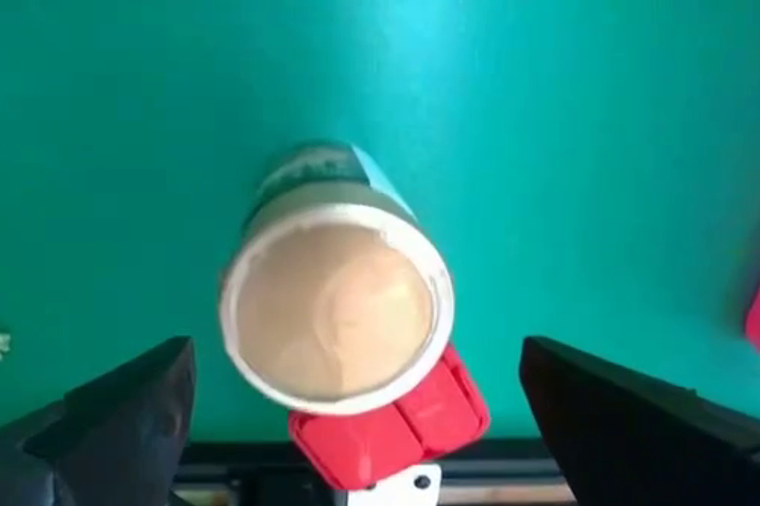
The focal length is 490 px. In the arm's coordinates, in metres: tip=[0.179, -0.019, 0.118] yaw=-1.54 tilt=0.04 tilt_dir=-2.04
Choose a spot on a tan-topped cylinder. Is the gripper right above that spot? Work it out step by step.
Tan-topped cylinder: pixel (334, 316)
Spot straight below the gripper: (360, 327)
Error right in the image ≈ -0.006 m
Error up in the image ≈ 0.003 m
Image right, in the arm's axes = (cos(yaw), sin(yaw)) = (cos(-1.54), sin(-1.54)) = (0.031, -1.000)
Image up, in the arm's axes = (-sin(yaw), cos(yaw)) = (1.000, 0.031)
Move = error right × image right + error up × image up = -0.006 × (0.031, -1.000) + 0.003 × (1.000, 0.031) = (0.003, 0.006) m
Target = tip + move = (0.179, -0.019) + (0.003, 0.006) = (0.182, -0.013) m
Length of the move = √(0.003² + 0.006²) = 0.007 m
Lined up (within 0.02 m)? 0.007 < 0.02, so yes
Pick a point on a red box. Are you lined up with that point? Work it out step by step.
Red box: pixel (390, 426)
Spot straight below the gripper: (360, 327)
Error right in the image ≈ 0.016 m
Error up in the image ≈ -0.059 m
Image right, in the arm's axes = (cos(yaw), sin(yaw)) = (cos(-1.54), sin(-1.54)) = (0.031, -1.000)
Image up, in the arm's axes = (-sin(yaw), cos(yaw)) = (1.000, 0.031)
Move = error right × image right + error up × image up = 0.016 × (0.031, -1.000) + (-0.059) × (1.000, 0.031) = (-0.059, -0.018) m
Target = tip + move = (0.179, -0.019) + (-0.059, -0.018) = (0.120, -0.037) m
Length of the move = √((-0.059)² + (-0.018)²) = 0.062 m
Lined up (within 0.02 m)? 0.062 ≥ 0.02, so no
